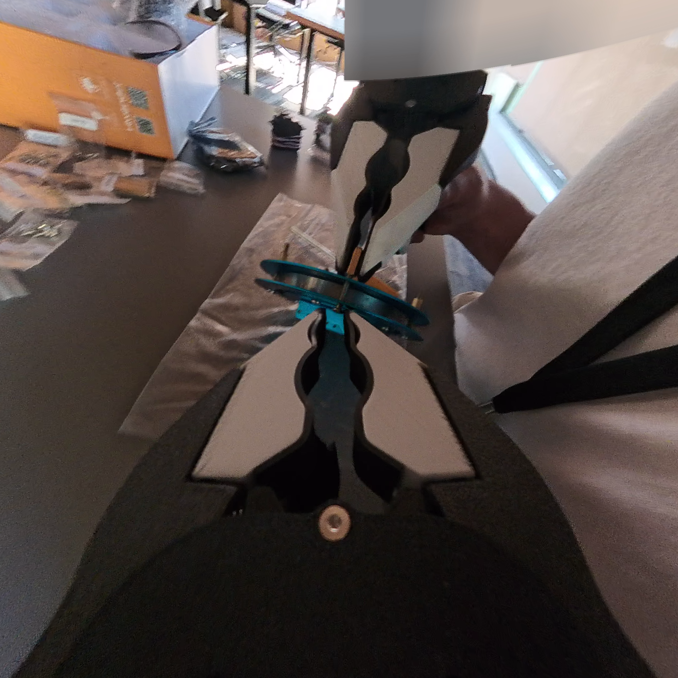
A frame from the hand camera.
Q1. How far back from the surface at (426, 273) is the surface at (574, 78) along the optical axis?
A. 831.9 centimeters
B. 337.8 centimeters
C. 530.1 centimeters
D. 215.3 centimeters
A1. D

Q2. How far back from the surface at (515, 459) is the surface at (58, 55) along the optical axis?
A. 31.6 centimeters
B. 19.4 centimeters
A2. B

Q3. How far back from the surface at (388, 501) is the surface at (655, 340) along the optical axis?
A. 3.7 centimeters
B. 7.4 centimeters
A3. B

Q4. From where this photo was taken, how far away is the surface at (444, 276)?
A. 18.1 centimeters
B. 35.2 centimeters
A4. B

